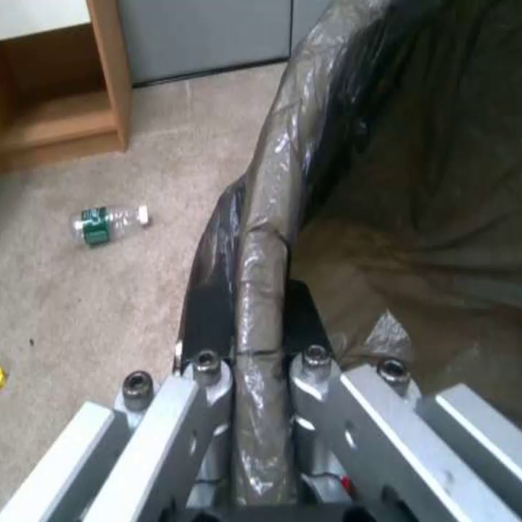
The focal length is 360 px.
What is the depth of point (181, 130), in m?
1.082
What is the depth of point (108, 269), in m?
0.778
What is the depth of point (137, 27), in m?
1.192
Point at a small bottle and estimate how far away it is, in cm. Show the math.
Location: (96, 225)
Edges: (72, 231), (147, 213)
Size in the image = √((147 − 72)² + (231 − 213)²) = 77 px
Physical size ≈ 18.1 cm
Distance from the camera = focal length × physical size ÷ size in the image = 360 × 18.1 ÷ 77 = 84.6 cm
